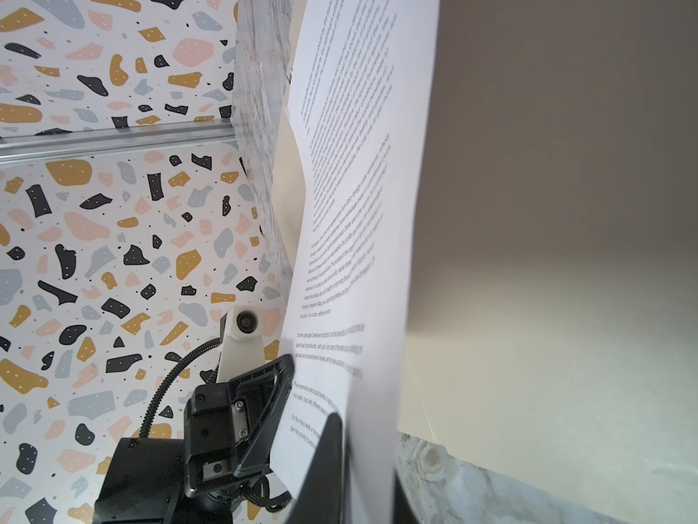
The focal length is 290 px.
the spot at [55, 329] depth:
54.1 cm
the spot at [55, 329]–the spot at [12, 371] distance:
8.5 cm
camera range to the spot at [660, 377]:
8.2 cm
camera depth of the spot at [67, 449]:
53.7 cm
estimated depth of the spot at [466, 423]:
16.5 cm
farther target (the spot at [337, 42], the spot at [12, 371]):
the spot at [12, 371]
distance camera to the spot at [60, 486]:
53.0 cm
